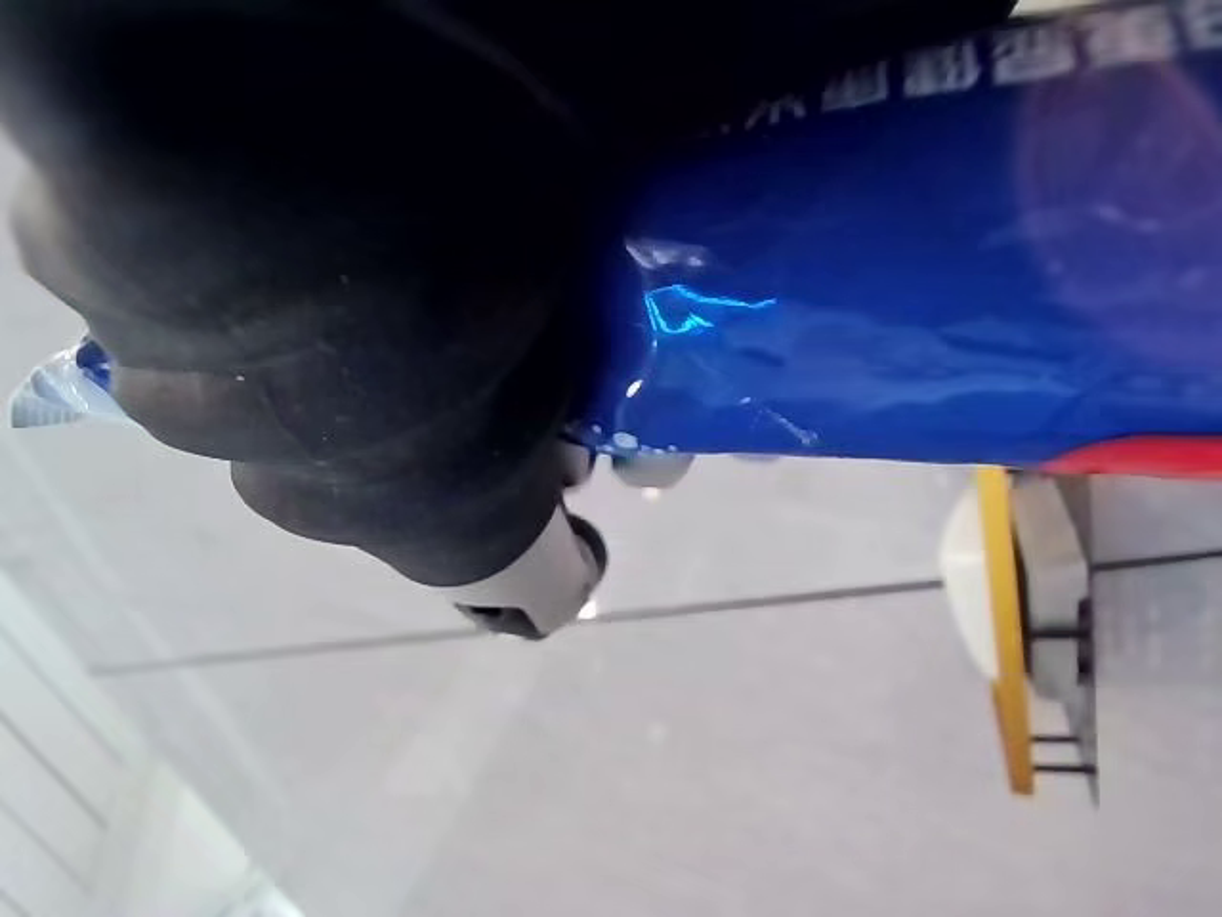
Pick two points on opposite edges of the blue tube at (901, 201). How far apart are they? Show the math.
Actual size ≈ 4.4 cm
Opposite edges: (901, 58), (901, 459)
Size in pixels = 459 - 58 = 401 px
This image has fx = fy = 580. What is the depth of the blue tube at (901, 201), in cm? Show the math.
Distance from the camera = focal length · actual size / size in pixels = 580 · 4.4 / 401 = 6.4 cm
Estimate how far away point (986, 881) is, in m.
0.64
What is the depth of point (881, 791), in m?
0.64
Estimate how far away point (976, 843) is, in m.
0.62
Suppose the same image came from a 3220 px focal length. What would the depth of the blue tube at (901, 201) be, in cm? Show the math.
Distance from the camera = focal length · actual size / size in pixels = 3220 · 4.4 / 401 = 35.3 cm
